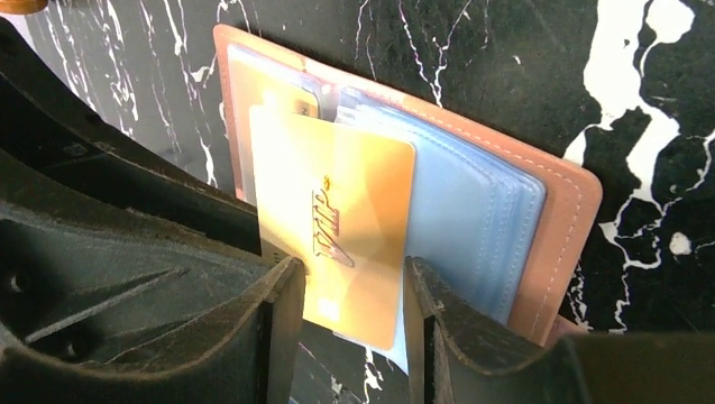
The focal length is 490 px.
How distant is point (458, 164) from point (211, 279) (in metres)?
0.09

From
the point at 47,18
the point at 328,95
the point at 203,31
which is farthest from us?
the point at 47,18

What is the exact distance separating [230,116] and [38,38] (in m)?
0.40

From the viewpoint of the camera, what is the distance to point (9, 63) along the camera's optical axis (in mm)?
151

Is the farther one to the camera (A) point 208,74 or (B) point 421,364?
(A) point 208,74

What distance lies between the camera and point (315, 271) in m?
0.17

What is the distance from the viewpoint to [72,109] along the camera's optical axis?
16.2cm

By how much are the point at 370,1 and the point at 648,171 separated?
0.08 metres

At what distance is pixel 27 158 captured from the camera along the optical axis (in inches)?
6.30

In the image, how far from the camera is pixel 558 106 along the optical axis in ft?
0.34

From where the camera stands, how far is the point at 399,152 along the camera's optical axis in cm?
13.4

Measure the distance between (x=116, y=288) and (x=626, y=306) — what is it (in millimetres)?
142

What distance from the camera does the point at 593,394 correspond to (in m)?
0.03

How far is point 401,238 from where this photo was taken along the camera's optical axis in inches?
5.77

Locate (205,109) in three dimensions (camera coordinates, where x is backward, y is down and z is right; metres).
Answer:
(-0.244, -0.046, -0.075)

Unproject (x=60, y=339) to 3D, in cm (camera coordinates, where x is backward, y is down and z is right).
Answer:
(-15.3, 4.3, -9.3)

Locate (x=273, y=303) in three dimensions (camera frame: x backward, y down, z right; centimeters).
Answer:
(-10.4, 2.2, -1.8)

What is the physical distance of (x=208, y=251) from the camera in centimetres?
14.9

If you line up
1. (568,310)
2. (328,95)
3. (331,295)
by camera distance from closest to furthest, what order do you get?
1. (568,310)
2. (328,95)
3. (331,295)

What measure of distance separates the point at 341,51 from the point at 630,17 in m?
0.09

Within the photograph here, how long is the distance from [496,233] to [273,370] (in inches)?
2.40

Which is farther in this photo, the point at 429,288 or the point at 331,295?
the point at 331,295

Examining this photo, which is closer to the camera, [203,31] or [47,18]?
[203,31]
